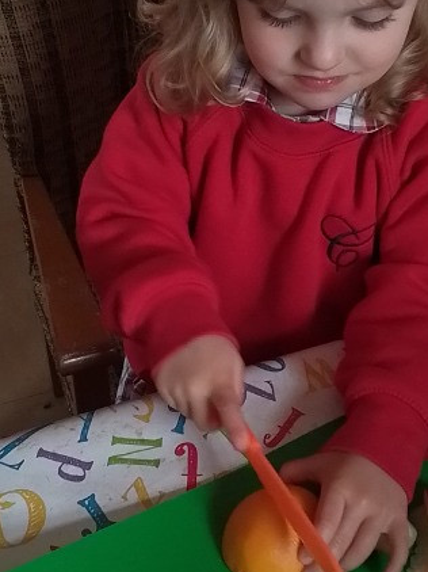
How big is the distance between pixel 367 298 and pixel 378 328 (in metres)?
0.05

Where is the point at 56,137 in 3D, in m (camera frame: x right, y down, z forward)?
(-0.19, -0.18, 1.18)

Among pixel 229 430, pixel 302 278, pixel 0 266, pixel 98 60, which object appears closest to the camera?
pixel 229 430

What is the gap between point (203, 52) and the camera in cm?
77

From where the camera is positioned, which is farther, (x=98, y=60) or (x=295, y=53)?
(x=98, y=60)

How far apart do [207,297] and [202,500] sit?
18 cm

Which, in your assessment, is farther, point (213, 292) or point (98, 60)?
point (98, 60)

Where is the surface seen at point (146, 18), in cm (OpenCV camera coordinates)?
(-6, -26, 93)

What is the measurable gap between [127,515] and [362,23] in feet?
1.23

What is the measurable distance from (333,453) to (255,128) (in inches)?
12.0

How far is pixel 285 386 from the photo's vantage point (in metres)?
0.72

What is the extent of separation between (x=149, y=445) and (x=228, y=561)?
11 cm

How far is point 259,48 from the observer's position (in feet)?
2.36

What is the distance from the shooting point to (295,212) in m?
0.85

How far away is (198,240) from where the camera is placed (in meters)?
0.88

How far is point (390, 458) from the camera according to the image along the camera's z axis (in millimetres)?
630

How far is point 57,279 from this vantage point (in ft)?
3.11

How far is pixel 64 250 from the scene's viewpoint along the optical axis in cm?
99

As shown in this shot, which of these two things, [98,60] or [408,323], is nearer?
[408,323]

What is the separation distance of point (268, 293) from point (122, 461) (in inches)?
11.1

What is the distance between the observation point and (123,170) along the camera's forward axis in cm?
82

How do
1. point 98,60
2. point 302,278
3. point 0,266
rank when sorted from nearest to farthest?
point 302,278, point 98,60, point 0,266

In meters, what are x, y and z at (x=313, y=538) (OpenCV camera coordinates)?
(0.06, 0.14, 0.55)
